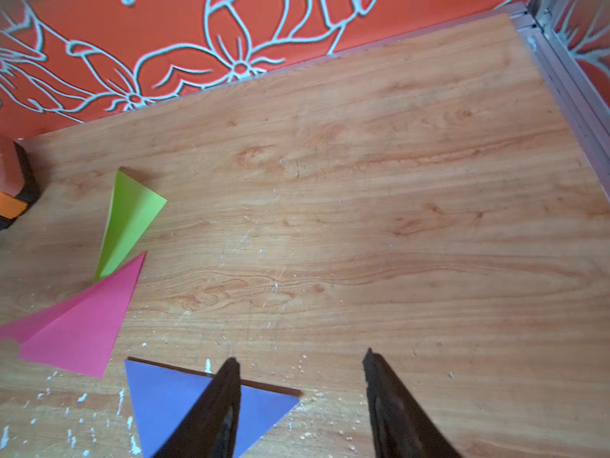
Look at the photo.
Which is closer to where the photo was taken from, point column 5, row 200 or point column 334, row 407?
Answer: point column 334, row 407
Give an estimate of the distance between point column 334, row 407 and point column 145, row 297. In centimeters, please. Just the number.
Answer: 24.9
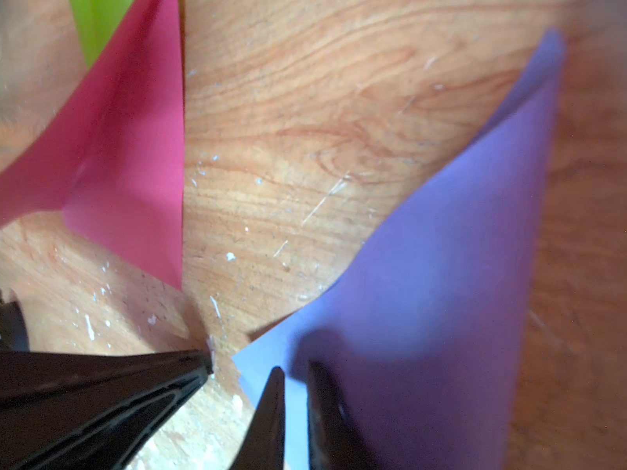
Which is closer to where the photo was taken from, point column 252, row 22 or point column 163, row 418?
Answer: point column 252, row 22
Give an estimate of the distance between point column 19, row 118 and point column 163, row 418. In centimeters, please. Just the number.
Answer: 30.6
